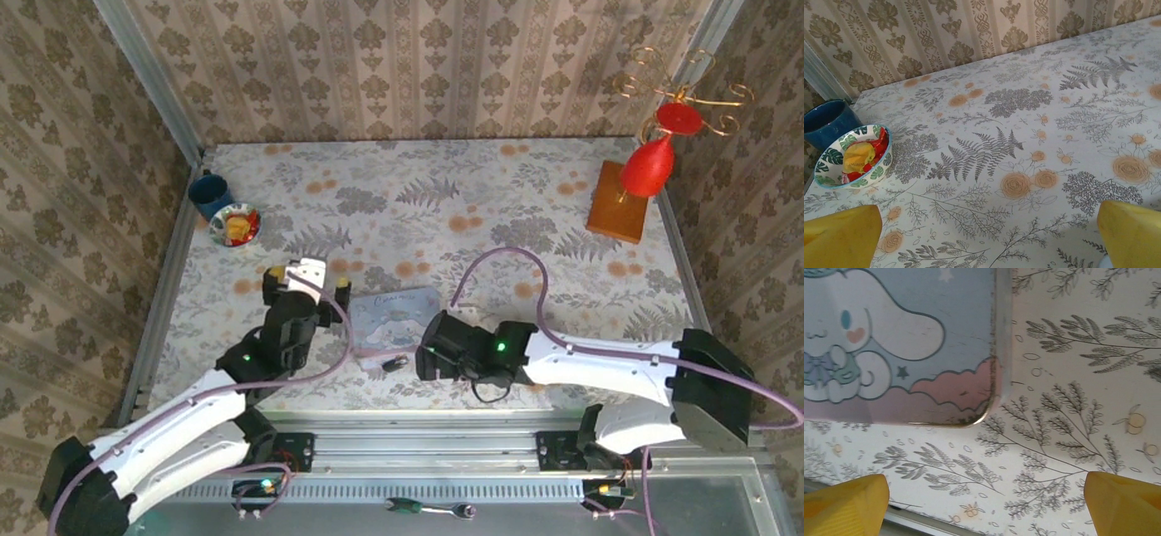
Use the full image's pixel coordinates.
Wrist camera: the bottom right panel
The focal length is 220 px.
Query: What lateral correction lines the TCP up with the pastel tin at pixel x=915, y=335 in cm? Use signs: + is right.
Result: -2.9
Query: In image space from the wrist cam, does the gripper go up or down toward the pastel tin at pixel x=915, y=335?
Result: up
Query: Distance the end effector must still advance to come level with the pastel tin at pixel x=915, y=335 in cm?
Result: 2.1
